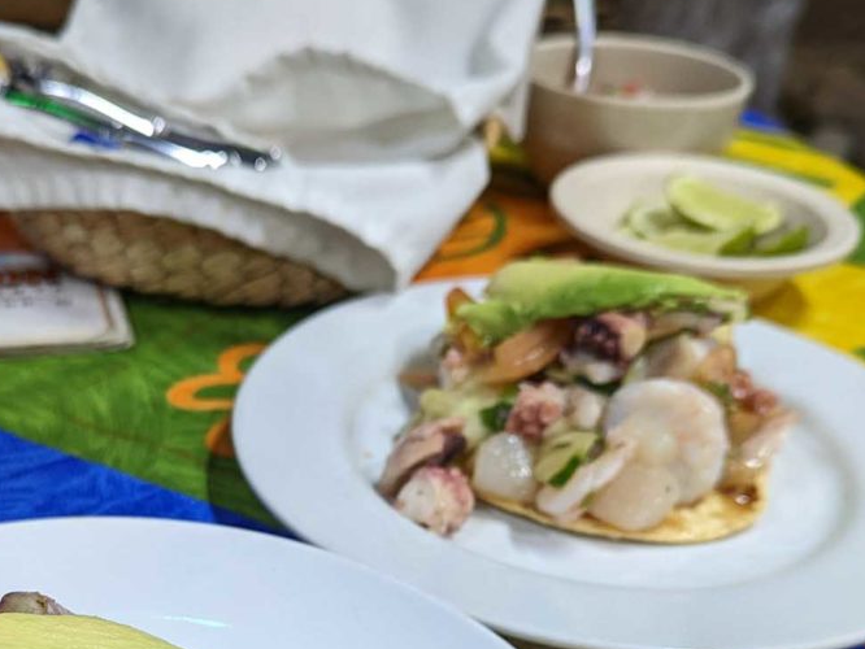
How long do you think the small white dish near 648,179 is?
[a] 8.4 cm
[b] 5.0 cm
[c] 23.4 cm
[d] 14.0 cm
[d]
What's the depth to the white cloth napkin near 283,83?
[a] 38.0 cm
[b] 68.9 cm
[b]
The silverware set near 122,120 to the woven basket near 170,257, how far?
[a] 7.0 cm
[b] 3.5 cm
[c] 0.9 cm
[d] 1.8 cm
[a]
